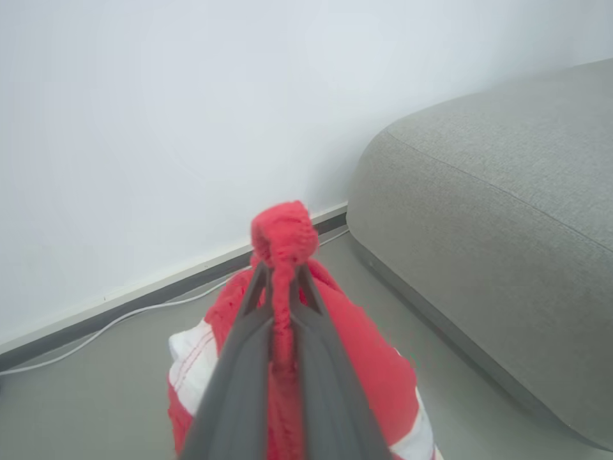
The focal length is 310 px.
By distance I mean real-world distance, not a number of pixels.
Query: need distance point (146, 208) to point (135, 418)
No need to be exact.
Result: About 35 centimeters.
Query: need distance point (451, 20) to point (604, 344)
No need to be exact.
Result: About 62 centimeters.
Query: need distance point (463, 366) to point (325, 115)
No need to be exact.
Result: About 52 centimeters.
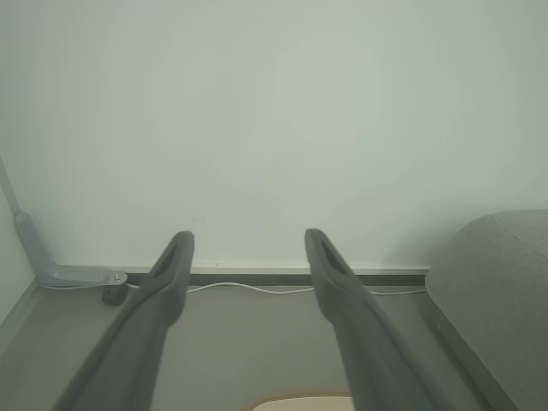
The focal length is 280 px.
Query: need distance point (6, 377) to point (464, 136)
No need to be exact.
Result: About 104 centimeters.
Query: need distance point (187, 353) to point (190, 180)
No need to be exact.
Result: About 36 centimeters.
Query: need distance point (269, 384) to point (210, 312)
No need to be exact.
Result: About 21 centimeters.
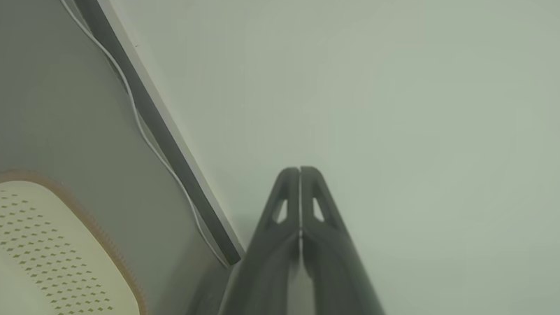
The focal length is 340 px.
Query: need distance point (473, 12) to point (352, 137)
No need to be exact.
Result: About 31 centimeters.
Query: need distance point (505, 297) to point (447, 292)
No need to be exact.
Result: About 14 centimeters.
Query: need distance point (115, 41) to point (417, 98)
No need to be exact.
Result: About 59 centimeters.
